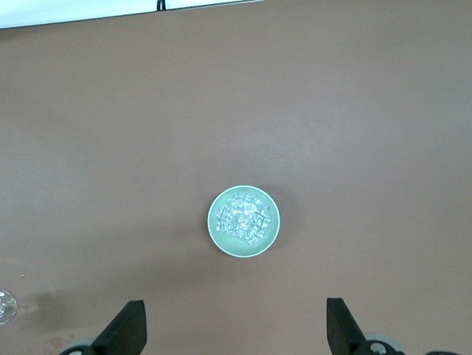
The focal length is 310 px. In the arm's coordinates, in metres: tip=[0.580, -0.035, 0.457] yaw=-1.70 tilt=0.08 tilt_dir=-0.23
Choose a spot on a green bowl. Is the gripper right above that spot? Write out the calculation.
Green bowl: at (231, 245)
Where the gripper would land: (247, 216)
Offset right in the image ≈ -0.031 m
Offset up in the image ≈ -0.054 m
Image right, in the arm's axes = (cos(yaw), sin(yaw)) = (cos(-1.70), sin(-1.70)) = (-0.129, -0.992)
Image up, in the arm's axes = (-sin(yaw), cos(yaw)) = (0.992, -0.129)
Move = offset right · image right + offset up · image up = -0.031 · (-0.129, -0.992) + (-0.054) · (0.992, -0.129) = (-0.050, 0.038) m
Goal = tip + move = (0.580, -0.035) + (-0.050, 0.038) = (0.530, 0.003) m
Length of the move = √((-0.050)² + 0.038²) = 0.063 m
Lined up (within 0.02 m)? 0.063 ≥ 0.02, so no
